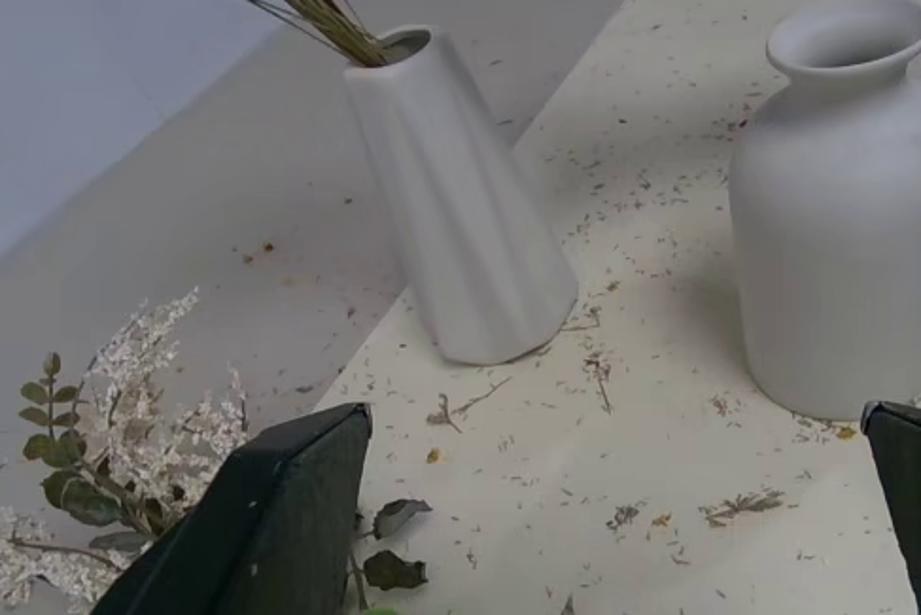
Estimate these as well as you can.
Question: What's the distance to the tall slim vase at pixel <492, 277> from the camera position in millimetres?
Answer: Approx. 316 mm.

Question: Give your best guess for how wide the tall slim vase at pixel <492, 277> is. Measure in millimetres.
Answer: Approx. 56 mm.

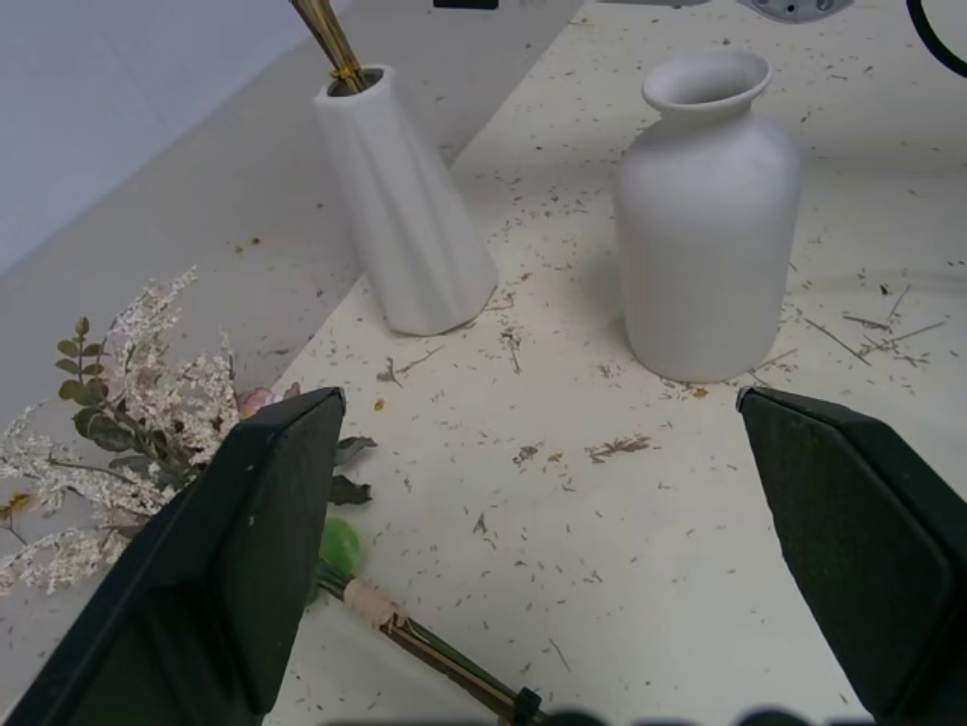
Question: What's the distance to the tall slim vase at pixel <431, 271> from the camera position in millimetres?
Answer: Approx. 324 mm.

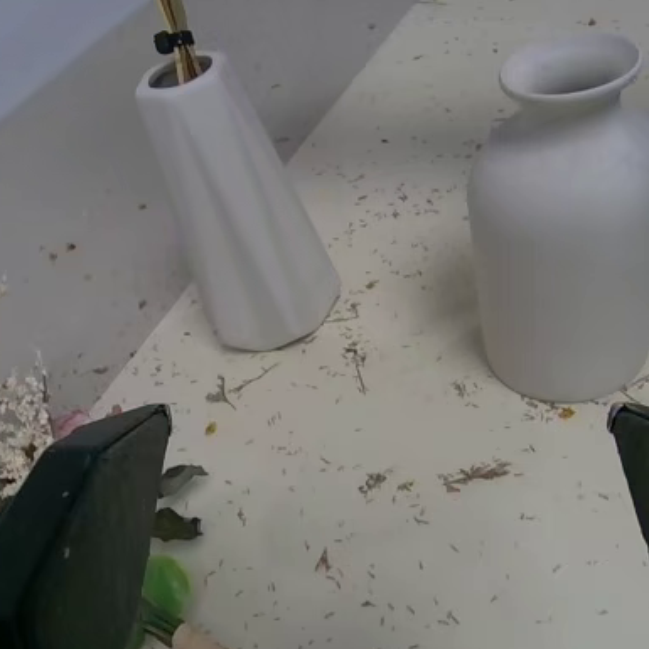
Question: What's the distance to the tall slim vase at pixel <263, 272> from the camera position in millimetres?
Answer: Approx. 322 mm.

